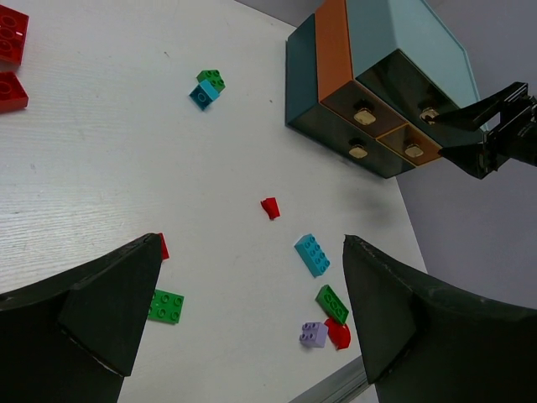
left or right: which way does the red block located at (13, 21) go to reach the red lego located at (269, 203)? Format: JSON Answer: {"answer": "right"}
Which way do we move the lavender brick located at (314, 335) to line it up with the gripper, right or left in the photo? Format: JSON Answer: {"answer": "left"}
Is the red block located at (13, 21) a place that the red lego located at (269, 203) reaches by moving closer to the camera or farther from the camera? Format: JSON Answer: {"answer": "closer"}
If the red lego located at (269, 203) were slid to the red block located at (13, 21), which way would it move in the image, down or up? Format: JSON Answer: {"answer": "up"}
Does a forward translation of 0.03 m leave the gripper's fingertips short of the point level with the lavender brick located at (314, 335)? Format: JSON Answer: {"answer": true}
On the screen, to get to the lavender brick located at (314, 335), which vertical direction does the red lego located at (269, 203) need to take? Format: JSON Answer: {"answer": "down"}
